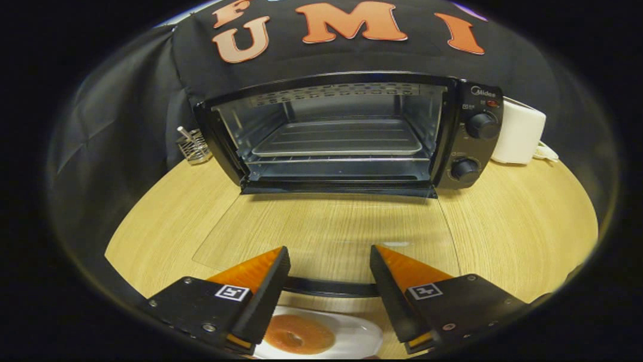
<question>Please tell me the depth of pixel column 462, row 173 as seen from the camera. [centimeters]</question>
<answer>17.0</answer>
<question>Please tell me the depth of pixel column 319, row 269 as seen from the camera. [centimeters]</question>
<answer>18.2</answer>
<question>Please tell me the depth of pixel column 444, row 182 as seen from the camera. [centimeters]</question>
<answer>19.8</answer>
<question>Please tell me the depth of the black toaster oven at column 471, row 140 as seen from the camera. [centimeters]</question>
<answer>14.8</answer>
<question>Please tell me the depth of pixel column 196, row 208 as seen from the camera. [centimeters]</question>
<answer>31.3</answer>
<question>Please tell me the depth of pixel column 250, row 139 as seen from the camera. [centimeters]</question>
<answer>28.5</answer>
